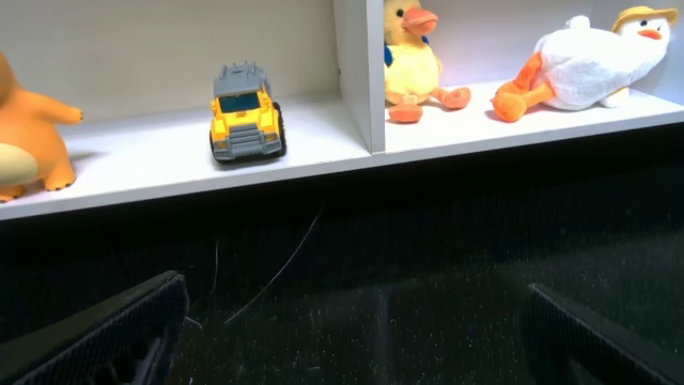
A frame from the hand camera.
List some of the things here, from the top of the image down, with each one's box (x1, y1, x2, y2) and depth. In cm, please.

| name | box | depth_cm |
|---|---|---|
| yellow duck plush | [385, 0, 471, 123] | 34.1 |
| white duck plush | [493, 6, 679, 122] | 30.6 |
| orange dinosaur toy | [0, 52, 83, 202] | 27.8 |
| yellow toy truck | [209, 63, 286, 163] | 28.1 |

